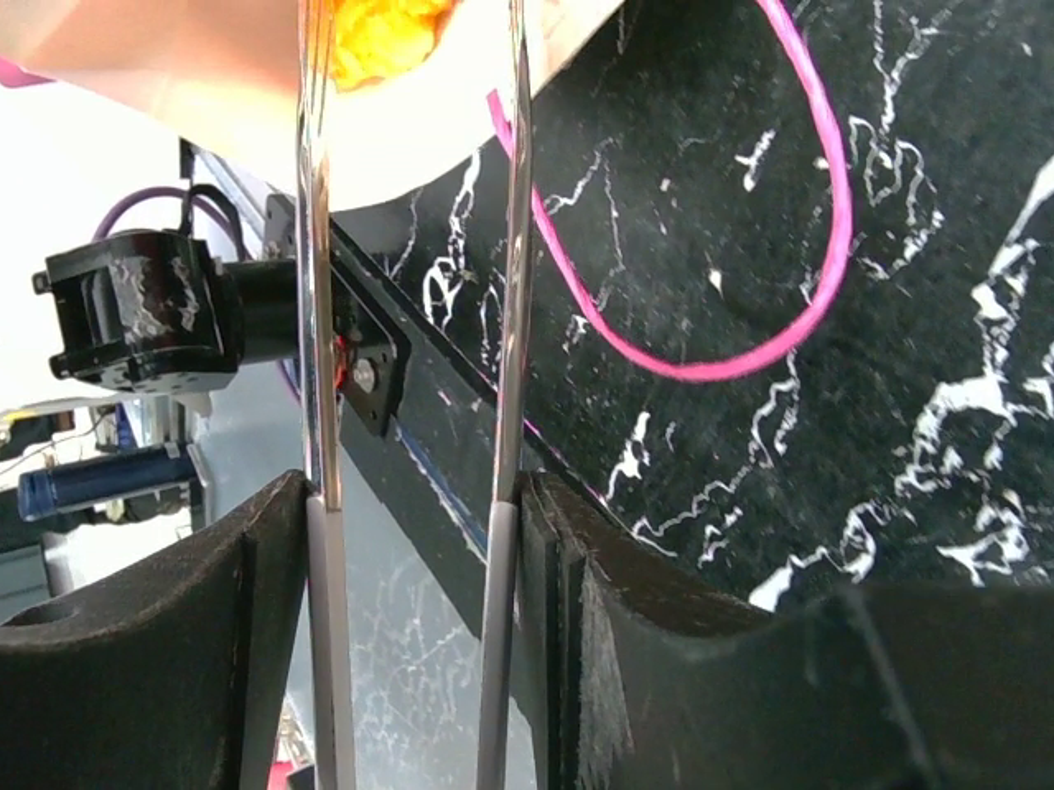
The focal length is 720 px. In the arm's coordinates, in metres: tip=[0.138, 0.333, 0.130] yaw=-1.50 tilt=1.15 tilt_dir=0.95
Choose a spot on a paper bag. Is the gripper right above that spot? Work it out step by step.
Paper bag: pixel (414, 130)
Spot straight below the gripper: (755, 410)
Gap right in the picture ≈ -0.052 m
Gap up in the picture ≈ 0.077 m
Picture right, in the arm's axes = (cos(yaw), sin(yaw)) = (cos(-1.50), sin(-1.50)) = (0.071, -0.997)
Picture up, in the arm's axes = (-sin(yaw), cos(yaw)) = (0.997, 0.071)
Move = gap right * picture right + gap up * picture up = -0.052 * (0.071, -0.997) + 0.077 * (0.997, 0.071) = (0.073, 0.057) m
Target = tip + move = (0.138, 0.333) + (0.073, 0.057) = (0.211, 0.390) m
Length of the move = sqrt(0.073^2 + 0.057^2) = 0.093 m
Lined up (within 0.02 m)? 0.093 >= 0.02, so no
